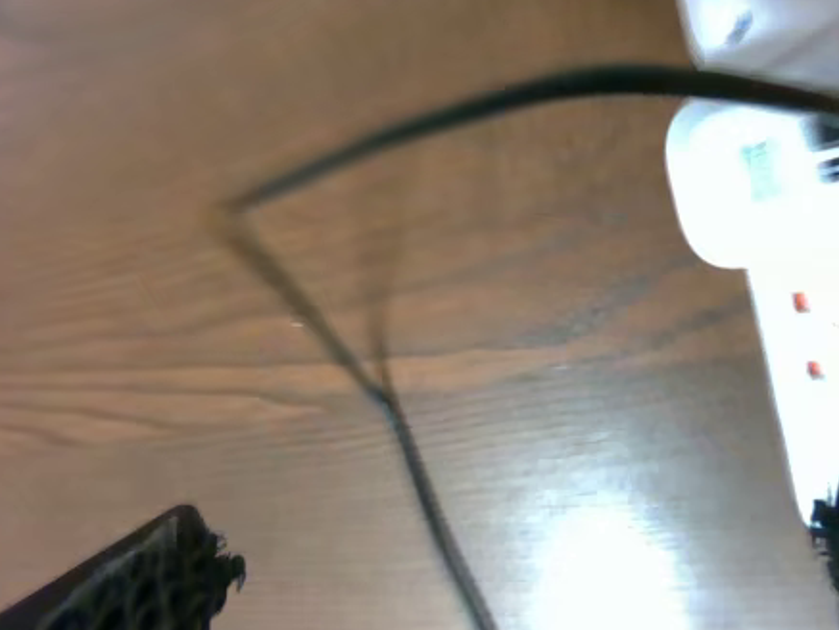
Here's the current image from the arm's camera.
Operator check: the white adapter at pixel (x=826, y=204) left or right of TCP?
right

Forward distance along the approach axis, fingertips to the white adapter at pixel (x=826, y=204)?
~90 millimetres

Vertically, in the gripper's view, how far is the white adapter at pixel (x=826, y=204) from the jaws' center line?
28 millimetres up

